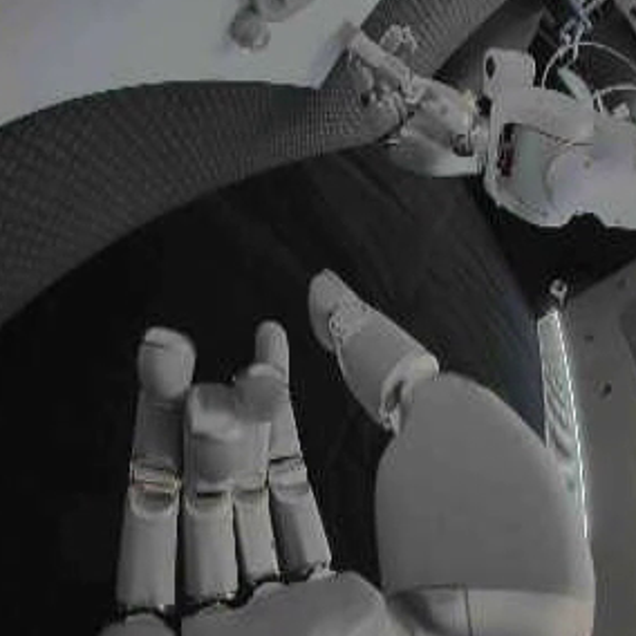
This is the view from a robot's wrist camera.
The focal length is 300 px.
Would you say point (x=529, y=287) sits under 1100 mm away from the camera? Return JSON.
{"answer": false}
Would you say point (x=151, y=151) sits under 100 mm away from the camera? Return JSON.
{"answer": false}
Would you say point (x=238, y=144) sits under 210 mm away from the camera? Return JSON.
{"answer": false}
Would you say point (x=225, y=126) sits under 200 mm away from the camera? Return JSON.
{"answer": false}
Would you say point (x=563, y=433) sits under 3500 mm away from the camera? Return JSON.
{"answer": true}
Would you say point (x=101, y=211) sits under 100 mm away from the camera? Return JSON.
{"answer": false}
